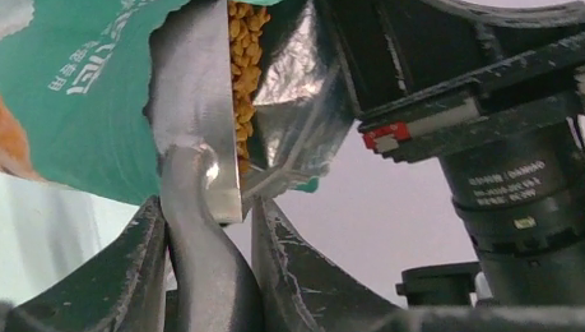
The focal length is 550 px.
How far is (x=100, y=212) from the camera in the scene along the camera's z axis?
666 mm

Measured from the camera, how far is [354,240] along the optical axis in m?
0.87

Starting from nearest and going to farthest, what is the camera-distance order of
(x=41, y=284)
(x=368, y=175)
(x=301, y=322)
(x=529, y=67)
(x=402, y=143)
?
1. (x=301, y=322)
2. (x=529, y=67)
3. (x=402, y=143)
4. (x=41, y=284)
5. (x=368, y=175)

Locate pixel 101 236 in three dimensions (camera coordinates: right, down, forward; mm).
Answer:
(-238, 88, 663)

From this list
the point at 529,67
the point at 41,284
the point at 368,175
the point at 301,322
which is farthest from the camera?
the point at 368,175

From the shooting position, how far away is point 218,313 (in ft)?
0.36

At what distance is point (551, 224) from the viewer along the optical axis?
251mm

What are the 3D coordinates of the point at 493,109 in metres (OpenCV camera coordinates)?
(0.081, -0.024, 0.235)

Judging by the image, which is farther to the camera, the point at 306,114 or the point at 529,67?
the point at 306,114

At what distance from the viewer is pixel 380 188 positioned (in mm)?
850

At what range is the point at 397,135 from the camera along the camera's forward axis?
0.25 m

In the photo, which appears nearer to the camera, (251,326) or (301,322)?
(301,322)

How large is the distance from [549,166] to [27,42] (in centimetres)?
23.1

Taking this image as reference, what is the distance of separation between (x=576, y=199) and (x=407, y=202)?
1.976ft

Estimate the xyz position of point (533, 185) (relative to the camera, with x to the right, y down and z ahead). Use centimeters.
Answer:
(10.0, 0.8, 24.7)

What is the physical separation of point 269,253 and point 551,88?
17.0 centimetres

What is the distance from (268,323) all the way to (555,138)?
184 mm

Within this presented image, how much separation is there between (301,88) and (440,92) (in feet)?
0.20

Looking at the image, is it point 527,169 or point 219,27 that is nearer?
point 219,27

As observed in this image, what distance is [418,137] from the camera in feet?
0.80

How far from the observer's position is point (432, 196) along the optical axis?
84.4 cm

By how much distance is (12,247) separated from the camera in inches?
19.30

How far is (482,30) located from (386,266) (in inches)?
26.42
